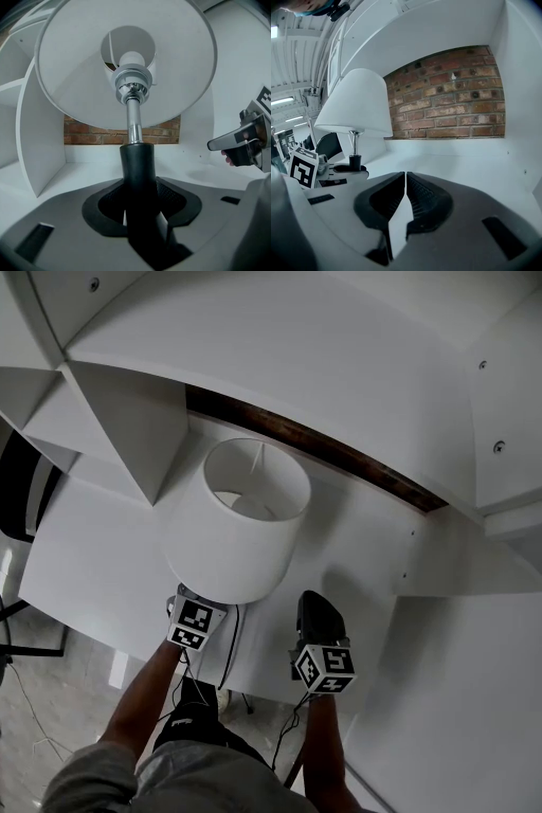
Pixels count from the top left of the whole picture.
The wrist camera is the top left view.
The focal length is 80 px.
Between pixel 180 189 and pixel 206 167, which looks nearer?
pixel 180 189

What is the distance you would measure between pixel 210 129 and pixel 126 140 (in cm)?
48.6

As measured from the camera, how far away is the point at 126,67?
0.086 m

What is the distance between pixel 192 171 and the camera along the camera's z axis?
0.286 m

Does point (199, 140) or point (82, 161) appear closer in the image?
point (82, 161)

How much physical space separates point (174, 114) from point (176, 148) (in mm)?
466

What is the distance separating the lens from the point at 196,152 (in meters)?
0.416

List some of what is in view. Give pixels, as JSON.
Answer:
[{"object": "white-shaded table lamp", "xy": [127, 63]}]

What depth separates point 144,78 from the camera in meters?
0.093

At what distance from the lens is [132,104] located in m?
0.092

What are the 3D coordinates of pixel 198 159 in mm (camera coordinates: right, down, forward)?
(380, 147, 397)

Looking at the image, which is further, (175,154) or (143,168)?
(175,154)

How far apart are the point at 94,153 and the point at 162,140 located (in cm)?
44.5

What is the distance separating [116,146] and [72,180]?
0.727ft

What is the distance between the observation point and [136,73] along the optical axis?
88 mm

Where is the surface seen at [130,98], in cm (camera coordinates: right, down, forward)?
(-0.7, -4.6, 9.4)

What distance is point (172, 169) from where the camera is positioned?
318 millimetres

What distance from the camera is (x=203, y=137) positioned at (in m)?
0.378
